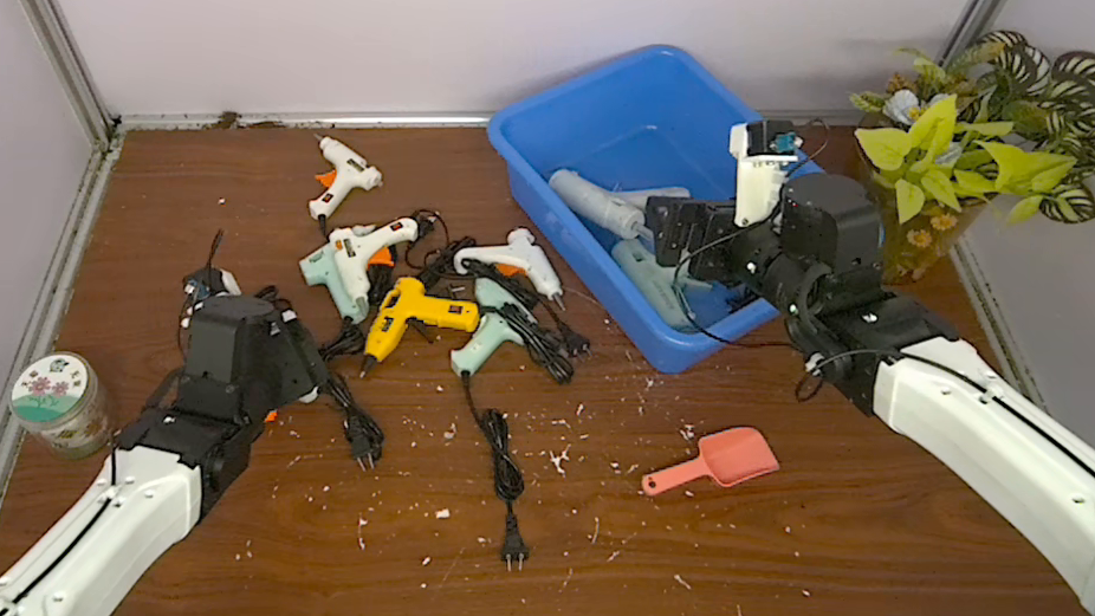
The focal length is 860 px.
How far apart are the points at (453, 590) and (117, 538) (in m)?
0.415
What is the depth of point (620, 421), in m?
0.950
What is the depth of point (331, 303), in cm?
103.4
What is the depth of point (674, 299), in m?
0.998
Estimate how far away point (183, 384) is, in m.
0.674
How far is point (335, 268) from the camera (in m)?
1.041
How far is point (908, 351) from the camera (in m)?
0.576
